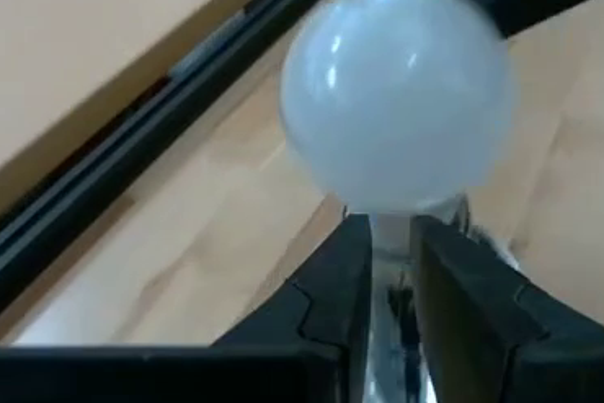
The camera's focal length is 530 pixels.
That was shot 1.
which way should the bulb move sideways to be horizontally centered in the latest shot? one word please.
left

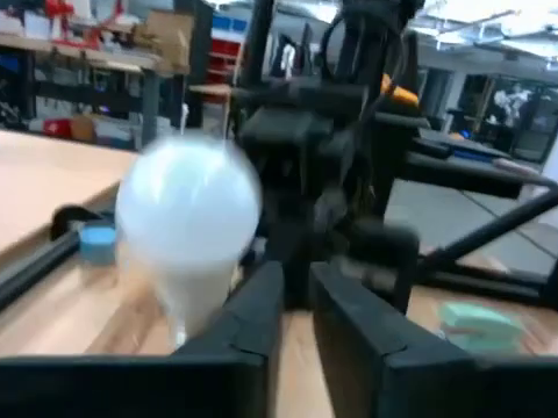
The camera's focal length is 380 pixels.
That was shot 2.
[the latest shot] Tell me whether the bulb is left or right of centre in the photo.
left

